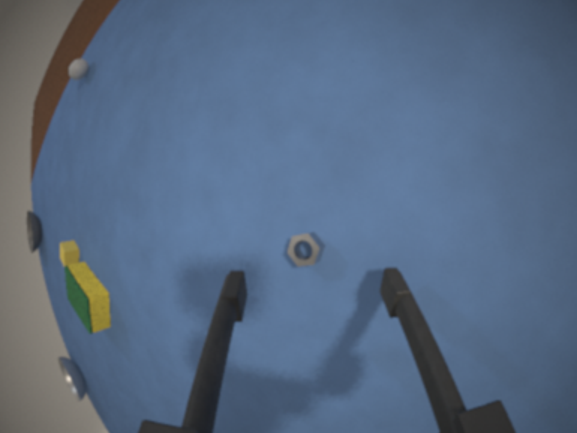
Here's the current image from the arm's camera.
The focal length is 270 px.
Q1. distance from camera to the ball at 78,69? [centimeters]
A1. 32.5

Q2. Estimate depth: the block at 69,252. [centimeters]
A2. 35.5

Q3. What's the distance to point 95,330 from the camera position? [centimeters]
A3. 30.6

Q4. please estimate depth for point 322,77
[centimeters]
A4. 16.2

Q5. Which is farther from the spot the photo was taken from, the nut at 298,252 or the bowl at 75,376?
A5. bowl

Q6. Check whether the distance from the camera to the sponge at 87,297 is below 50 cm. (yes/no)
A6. Yes

